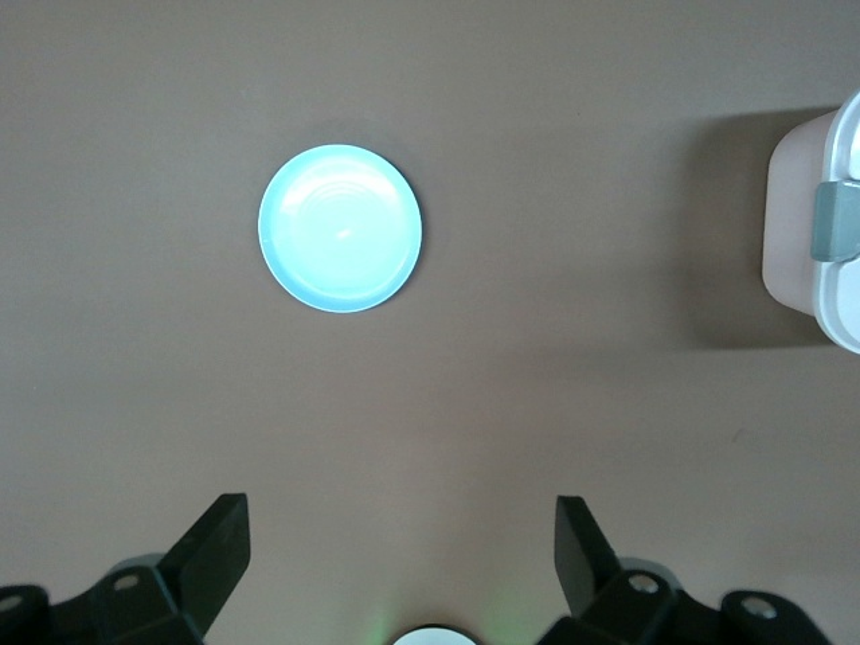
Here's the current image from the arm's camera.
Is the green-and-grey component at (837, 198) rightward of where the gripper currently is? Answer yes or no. yes
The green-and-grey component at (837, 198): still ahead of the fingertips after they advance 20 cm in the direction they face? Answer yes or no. yes
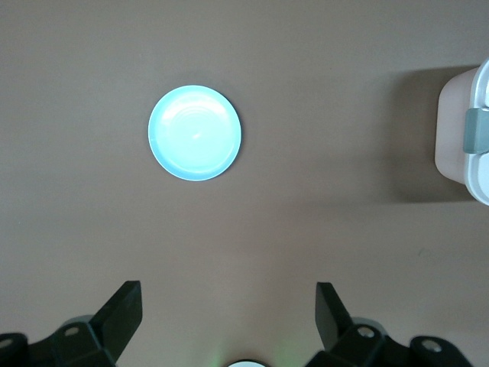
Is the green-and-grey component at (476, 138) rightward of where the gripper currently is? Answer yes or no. yes
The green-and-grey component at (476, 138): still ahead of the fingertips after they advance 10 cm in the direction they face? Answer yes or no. yes
